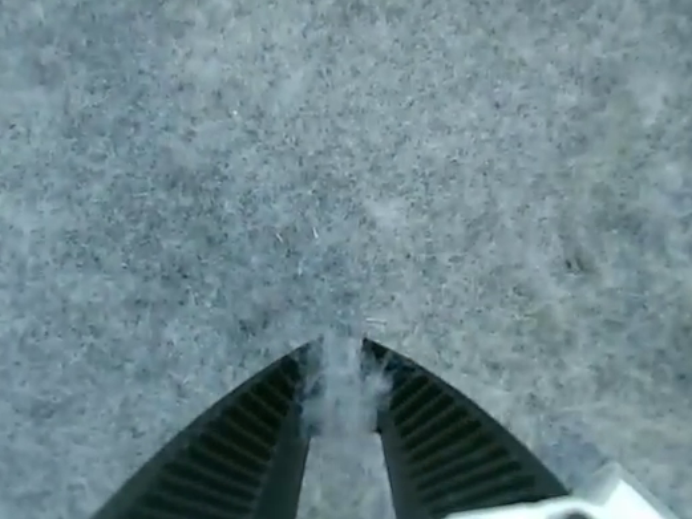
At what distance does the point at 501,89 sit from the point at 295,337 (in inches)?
3.17

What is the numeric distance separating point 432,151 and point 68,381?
11.1 cm

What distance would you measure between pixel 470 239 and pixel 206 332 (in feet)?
0.232

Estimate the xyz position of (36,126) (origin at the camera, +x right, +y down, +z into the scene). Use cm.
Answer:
(-8.6, -3.7, 16.9)

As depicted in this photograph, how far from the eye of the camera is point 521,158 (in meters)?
0.147

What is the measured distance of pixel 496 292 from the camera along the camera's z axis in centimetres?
14.4

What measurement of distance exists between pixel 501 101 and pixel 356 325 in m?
0.066

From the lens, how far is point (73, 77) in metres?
0.169

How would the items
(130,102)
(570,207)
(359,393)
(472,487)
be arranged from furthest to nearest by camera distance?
(130,102) > (570,207) > (359,393) > (472,487)

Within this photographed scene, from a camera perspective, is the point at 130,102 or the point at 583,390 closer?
the point at 583,390

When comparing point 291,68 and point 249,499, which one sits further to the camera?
point 291,68

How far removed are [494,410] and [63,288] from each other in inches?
4.56

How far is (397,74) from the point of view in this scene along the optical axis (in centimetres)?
15.5

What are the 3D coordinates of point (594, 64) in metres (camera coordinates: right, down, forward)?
(0.061, -0.048, 0.147)

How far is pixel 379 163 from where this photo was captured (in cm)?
15.2

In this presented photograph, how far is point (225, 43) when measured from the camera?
0.536ft

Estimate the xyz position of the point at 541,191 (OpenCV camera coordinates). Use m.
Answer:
(0.047, -0.016, 0.145)

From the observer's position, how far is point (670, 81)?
0.472 feet

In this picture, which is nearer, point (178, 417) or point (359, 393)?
point (359, 393)

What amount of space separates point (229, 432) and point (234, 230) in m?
0.065

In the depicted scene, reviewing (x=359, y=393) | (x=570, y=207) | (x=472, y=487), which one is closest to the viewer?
(x=472, y=487)

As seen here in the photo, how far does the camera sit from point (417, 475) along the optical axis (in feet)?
0.304

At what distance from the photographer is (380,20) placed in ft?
0.516
